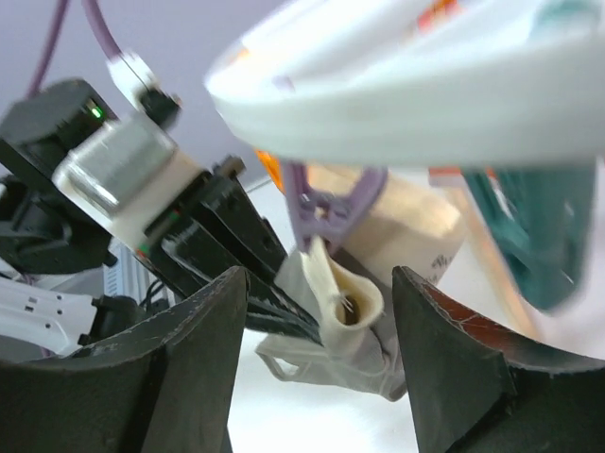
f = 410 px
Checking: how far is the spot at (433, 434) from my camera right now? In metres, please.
0.092 metres

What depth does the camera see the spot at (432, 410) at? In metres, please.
0.093 metres

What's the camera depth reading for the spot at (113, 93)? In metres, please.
0.632 metres

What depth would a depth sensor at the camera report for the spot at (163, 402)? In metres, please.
0.073 metres

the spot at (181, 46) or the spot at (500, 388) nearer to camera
The spot at (500, 388)

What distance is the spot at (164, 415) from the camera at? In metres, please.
0.073 metres

